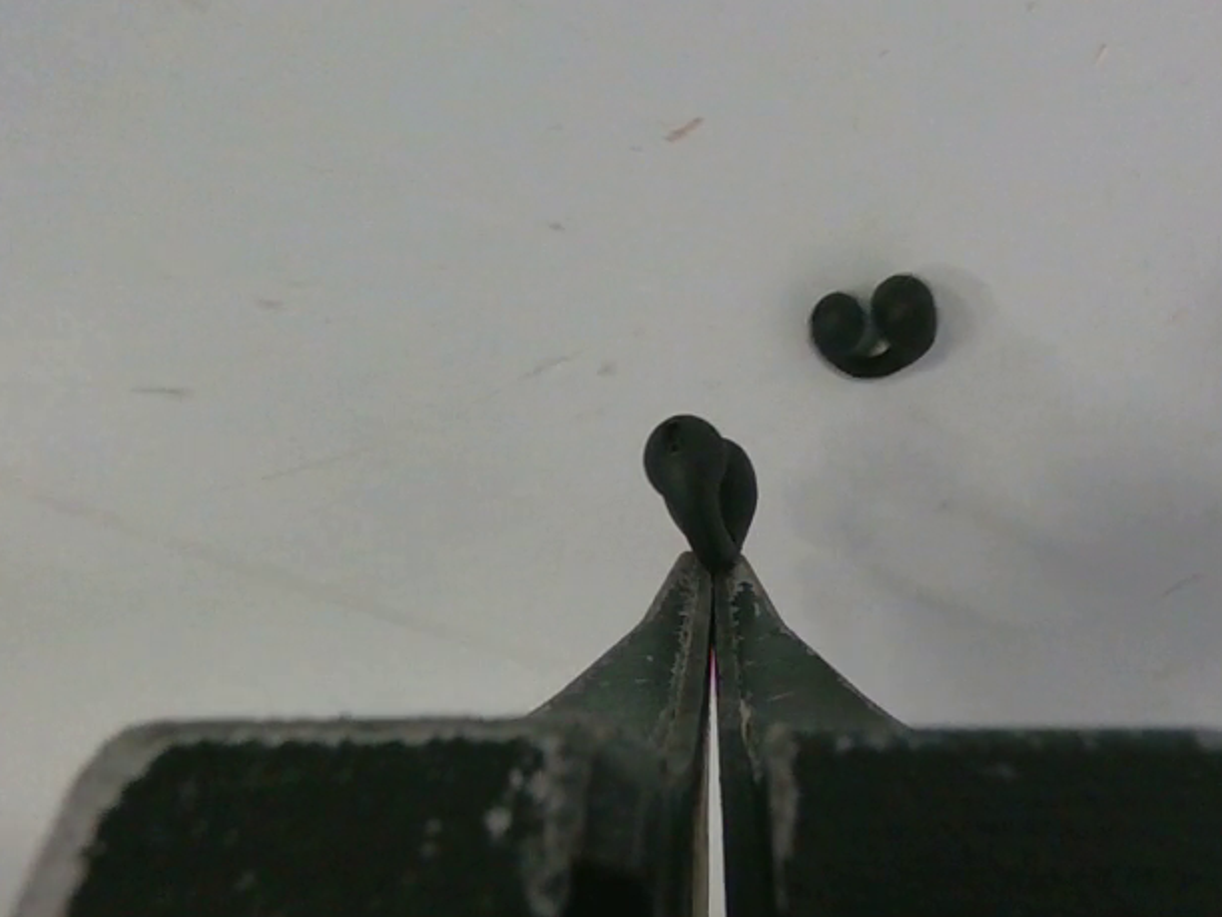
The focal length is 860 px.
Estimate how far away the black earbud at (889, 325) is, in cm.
18.9
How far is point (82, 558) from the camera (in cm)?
17.0
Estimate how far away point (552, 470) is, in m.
0.18
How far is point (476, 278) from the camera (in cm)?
16.7
